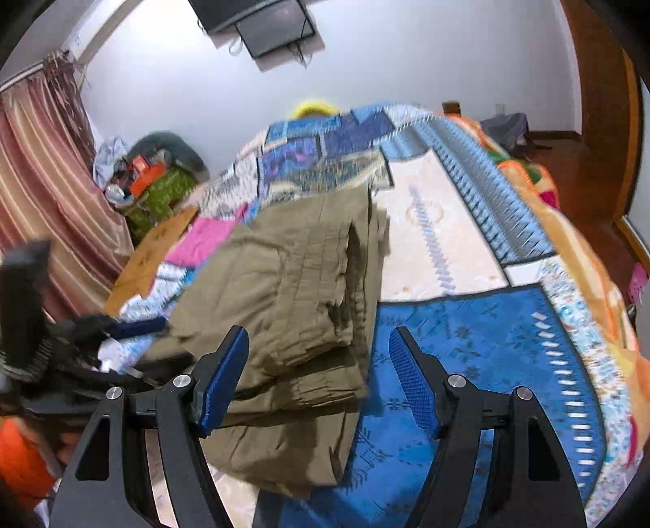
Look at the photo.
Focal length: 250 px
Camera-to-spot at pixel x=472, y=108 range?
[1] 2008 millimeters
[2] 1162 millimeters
[2] 1162 millimeters
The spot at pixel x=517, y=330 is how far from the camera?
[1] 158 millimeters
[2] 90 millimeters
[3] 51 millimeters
[1] 158 millimeters
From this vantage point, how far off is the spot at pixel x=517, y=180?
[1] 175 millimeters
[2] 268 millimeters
[2] 268 millimeters
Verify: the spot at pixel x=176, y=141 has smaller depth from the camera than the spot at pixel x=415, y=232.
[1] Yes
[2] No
[2] No
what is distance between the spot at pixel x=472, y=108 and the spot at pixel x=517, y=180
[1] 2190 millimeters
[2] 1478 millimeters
[2] 1478 millimeters
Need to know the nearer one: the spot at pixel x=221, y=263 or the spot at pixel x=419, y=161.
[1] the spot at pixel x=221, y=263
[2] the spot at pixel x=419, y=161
[1] the spot at pixel x=221, y=263
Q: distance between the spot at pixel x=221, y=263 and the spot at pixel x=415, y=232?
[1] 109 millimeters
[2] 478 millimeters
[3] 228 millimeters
[3] 228 millimeters
